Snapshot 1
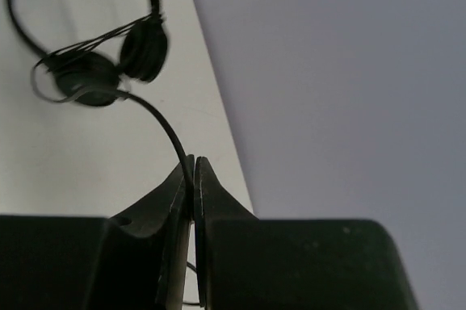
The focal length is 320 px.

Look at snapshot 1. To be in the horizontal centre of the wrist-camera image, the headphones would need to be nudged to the right.
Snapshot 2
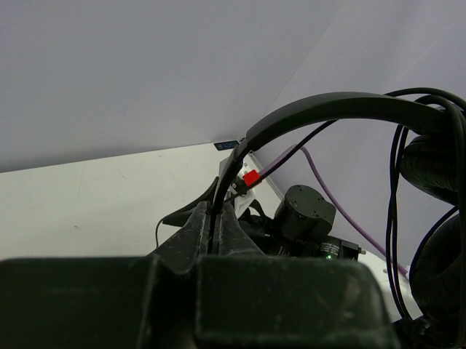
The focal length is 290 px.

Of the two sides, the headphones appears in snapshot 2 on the right.
